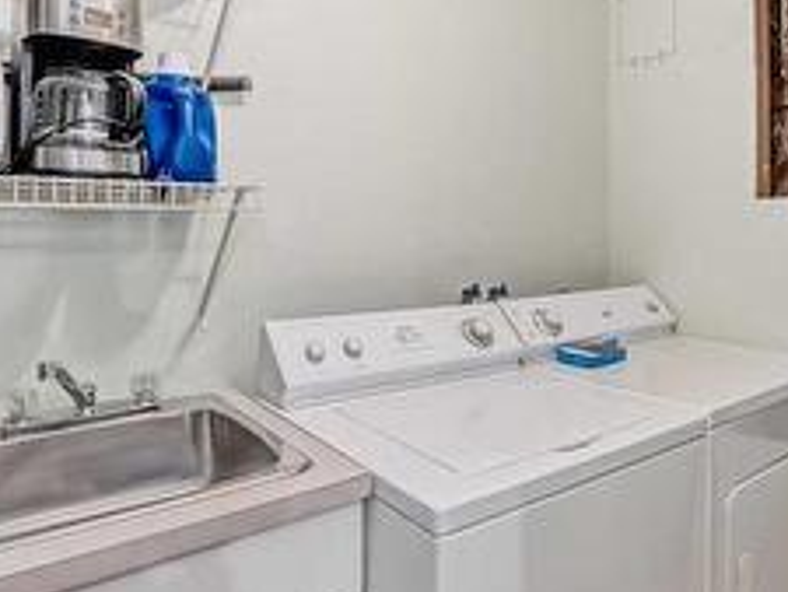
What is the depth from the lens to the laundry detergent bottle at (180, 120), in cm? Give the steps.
Opposite edges: (168, 58), (168, 182)
Physical size across the view ≈ 25.2 cm
Size in pixels = 182 - 58 = 124 px
Focal length ≈ 640 px
Depth = focal length · physical size / size in pixels = 640 · 25.2 / 124 = 130.1 cm
